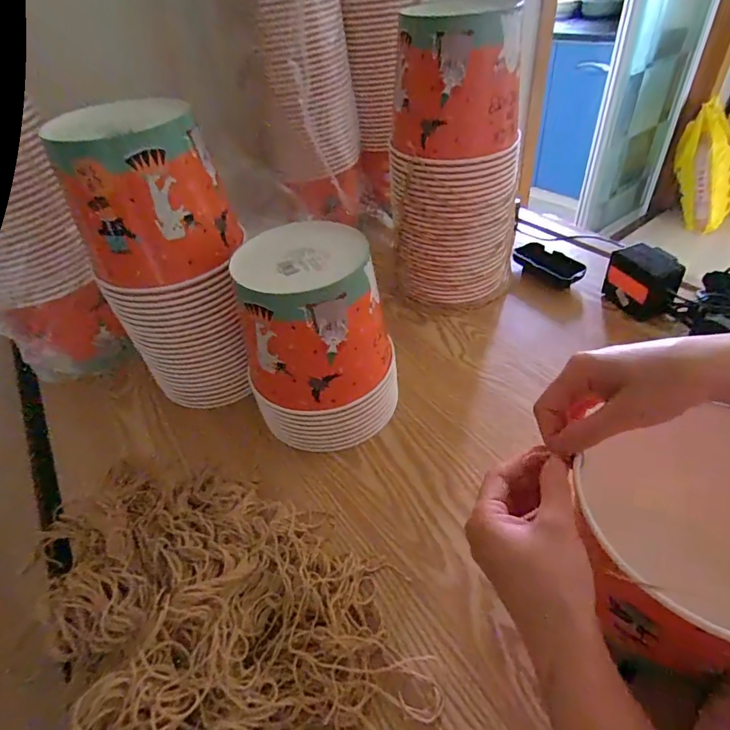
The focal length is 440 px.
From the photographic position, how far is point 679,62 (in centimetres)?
167.8

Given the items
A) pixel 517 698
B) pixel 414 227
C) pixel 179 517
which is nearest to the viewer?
pixel 517 698

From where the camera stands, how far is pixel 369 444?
48.3 centimetres

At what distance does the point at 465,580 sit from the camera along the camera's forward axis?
1.221 feet

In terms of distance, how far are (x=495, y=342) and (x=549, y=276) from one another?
6.43 inches

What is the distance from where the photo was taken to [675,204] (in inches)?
80.30

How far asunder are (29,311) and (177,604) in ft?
1.411

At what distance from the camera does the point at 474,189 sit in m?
0.538

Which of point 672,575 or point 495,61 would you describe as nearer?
point 672,575

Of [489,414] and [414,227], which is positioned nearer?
[489,414]

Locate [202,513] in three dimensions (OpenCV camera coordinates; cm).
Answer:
(-14.7, 13.4, 40.2)

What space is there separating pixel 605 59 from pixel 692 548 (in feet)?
7.243

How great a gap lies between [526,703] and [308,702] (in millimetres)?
152

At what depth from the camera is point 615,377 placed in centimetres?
28.9

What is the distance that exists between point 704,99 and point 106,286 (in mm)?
2371

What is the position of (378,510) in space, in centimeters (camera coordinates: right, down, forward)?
(1.3, 13.9, 42.5)

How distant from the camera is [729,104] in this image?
74.20 inches

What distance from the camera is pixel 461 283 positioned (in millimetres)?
617

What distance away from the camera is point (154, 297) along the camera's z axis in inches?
17.79

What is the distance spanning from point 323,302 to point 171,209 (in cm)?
16.8

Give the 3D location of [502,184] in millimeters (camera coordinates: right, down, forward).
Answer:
(168, -220, 543)

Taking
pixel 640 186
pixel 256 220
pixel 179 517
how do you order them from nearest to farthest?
pixel 179 517 → pixel 256 220 → pixel 640 186

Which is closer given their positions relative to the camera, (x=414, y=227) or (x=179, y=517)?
(x=179, y=517)
